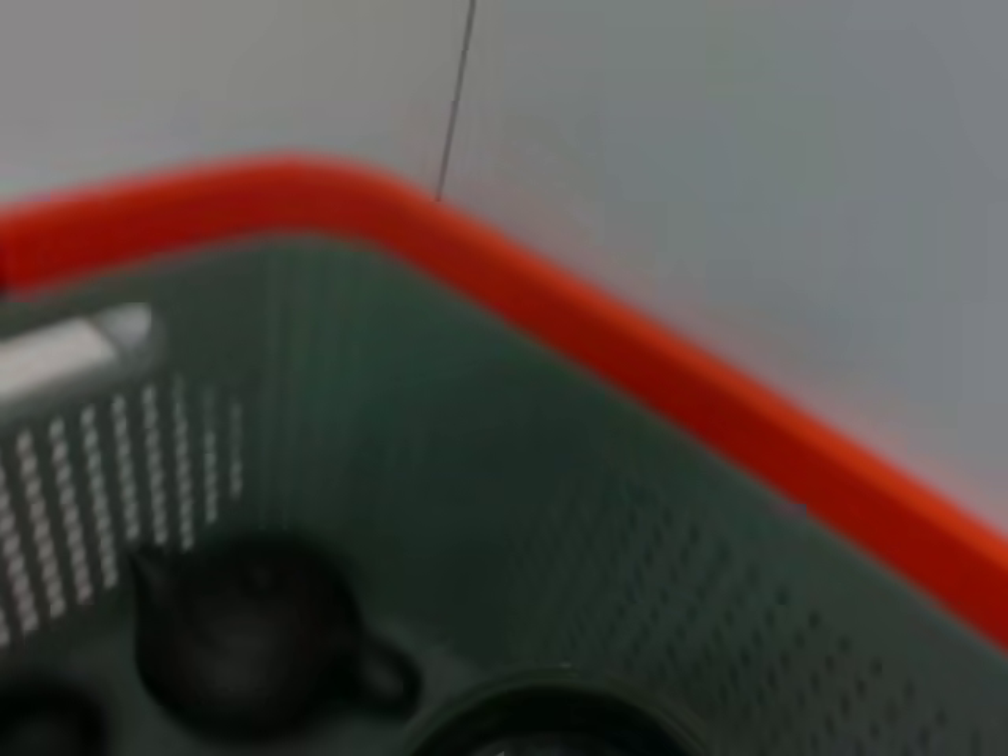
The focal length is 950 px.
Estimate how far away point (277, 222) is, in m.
0.305
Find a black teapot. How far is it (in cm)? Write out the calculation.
Position in the image: (254, 641)
Edges: (136, 650), (363, 625)
Apparent size = sqrt((363 - 136)^2 + (650 - 625)^2) = 228 px
Physical size ≈ 7.8 cm
Depth = focal length * physical size / apparent size = 950 * 7.8 / 228 = 32.5 cm
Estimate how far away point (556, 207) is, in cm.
30.3
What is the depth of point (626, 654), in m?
0.327
